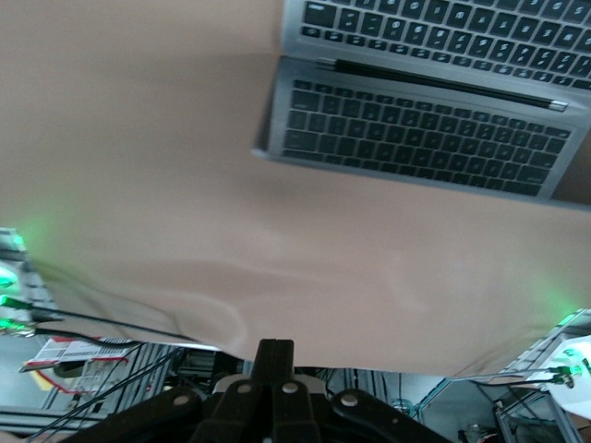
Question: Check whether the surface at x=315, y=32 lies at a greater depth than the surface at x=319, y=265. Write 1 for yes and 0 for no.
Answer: 0

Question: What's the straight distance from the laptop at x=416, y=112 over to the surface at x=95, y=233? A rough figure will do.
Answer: About 0.41 m

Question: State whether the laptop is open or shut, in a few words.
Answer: It is open.

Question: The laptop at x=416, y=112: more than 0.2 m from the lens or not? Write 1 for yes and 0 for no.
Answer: 1

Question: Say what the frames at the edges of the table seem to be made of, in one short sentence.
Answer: The frames seem to be made of metal.

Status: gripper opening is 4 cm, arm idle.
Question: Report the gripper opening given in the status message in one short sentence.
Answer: The gripper opening is 4 cm.

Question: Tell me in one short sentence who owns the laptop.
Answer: I can't tell from the photo who owns the laptop.

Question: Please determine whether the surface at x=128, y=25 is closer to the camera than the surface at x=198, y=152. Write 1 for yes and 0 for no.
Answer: 1

